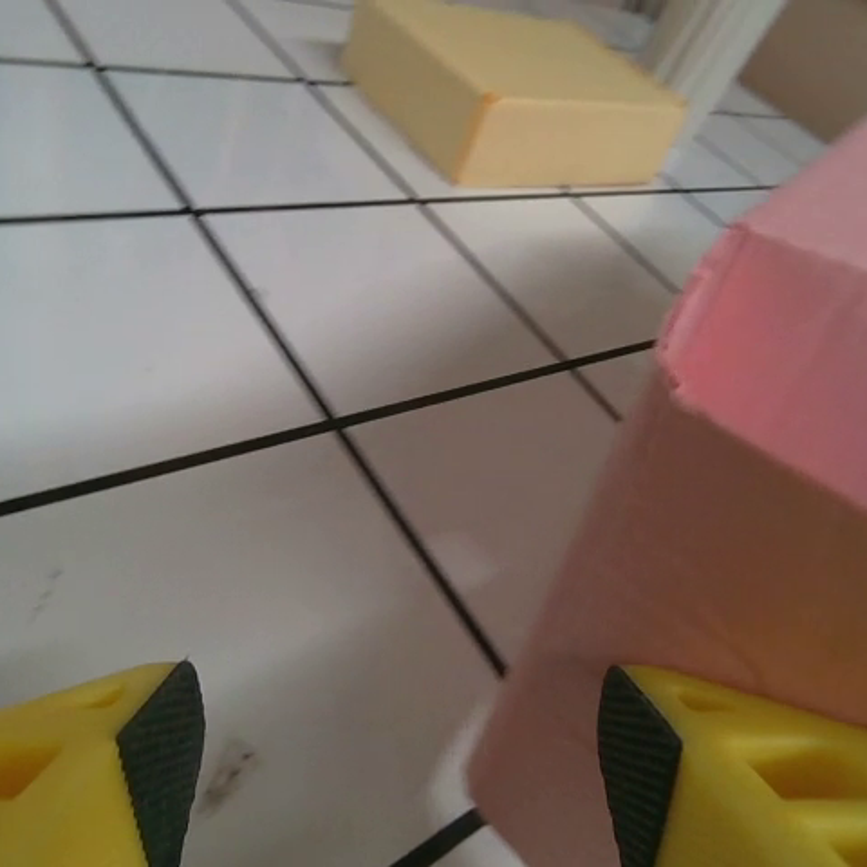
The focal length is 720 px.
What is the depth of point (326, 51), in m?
0.377
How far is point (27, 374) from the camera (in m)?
0.176
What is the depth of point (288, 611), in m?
0.157
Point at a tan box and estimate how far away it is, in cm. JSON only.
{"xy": [512, 100], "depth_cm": 30.0}
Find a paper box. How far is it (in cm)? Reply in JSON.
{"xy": [773, 550], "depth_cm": 7.4}
